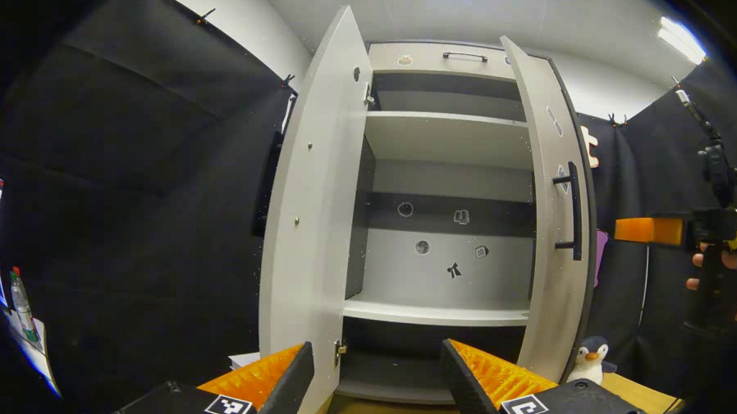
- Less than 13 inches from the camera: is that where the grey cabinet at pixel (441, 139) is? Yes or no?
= No.
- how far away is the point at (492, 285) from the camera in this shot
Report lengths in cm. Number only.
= 65.6
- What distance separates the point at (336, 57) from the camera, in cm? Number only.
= 31.5
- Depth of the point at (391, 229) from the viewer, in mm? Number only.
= 724
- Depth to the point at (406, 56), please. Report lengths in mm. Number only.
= 560
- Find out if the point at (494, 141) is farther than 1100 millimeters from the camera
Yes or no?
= No.
